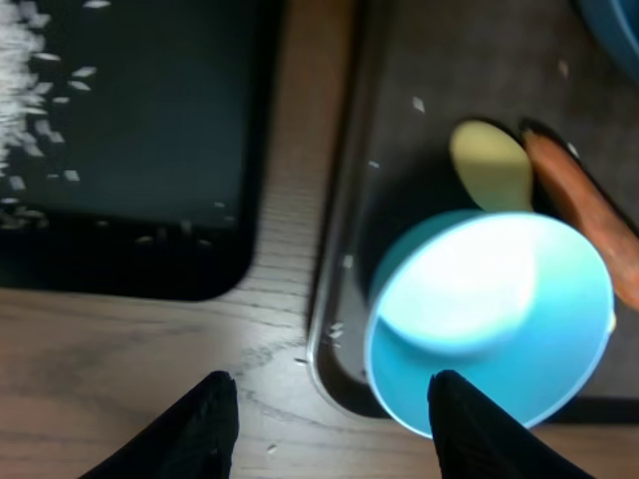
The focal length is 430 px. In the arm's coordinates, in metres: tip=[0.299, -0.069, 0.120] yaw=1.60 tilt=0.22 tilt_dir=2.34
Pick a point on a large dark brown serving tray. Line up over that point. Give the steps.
Large dark brown serving tray: at (499, 59)
Where the gripper would land: (285, 229)
Gap right in the image ≈ 0.101 m
Gap up in the image ≈ 0.082 m
Image right, in the arm's axes = (cos(yaw), sin(yaw)) = (cos(1.60), sin(1.60)) = (-0.029, 1.000)
Image up, in the arm's axes = (-sin(yaw), cos(yaw)) = (-1.000, -0.029)
Move = gap right × image right + gap up × image up = 0.101 × (-0.029, 1.000) + 0.082 × (-1.000, -0.029) = (-0.085, 0.099) m
New position = tip + move = (0.299, -0.069) + (-0.085, 0.099) = (0.214, 0.030) m
Length of the move = √((-0.085)² + 0.099²) = 0.130 m
Lined up already (within 0.02 m)? 0.130 ≥ 0.02, so no
